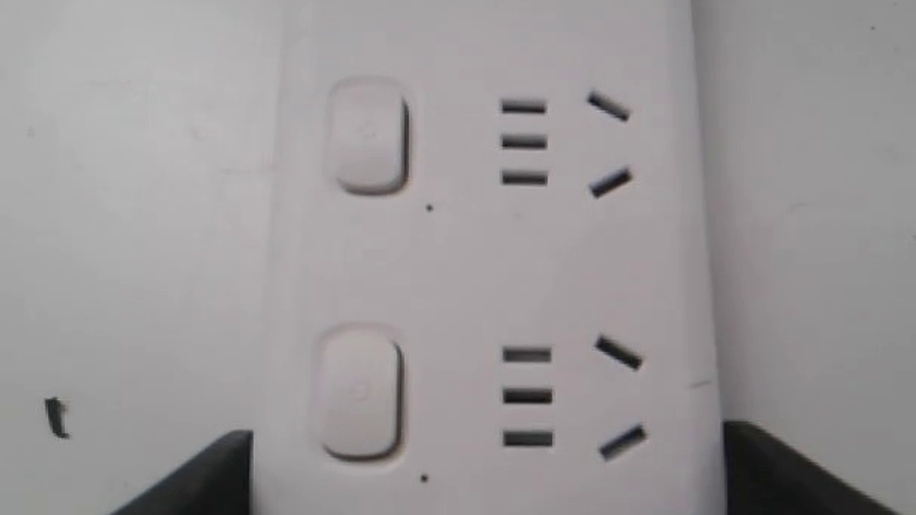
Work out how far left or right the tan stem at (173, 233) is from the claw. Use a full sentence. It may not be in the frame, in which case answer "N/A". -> N/A
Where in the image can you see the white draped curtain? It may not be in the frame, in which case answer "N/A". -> N/A
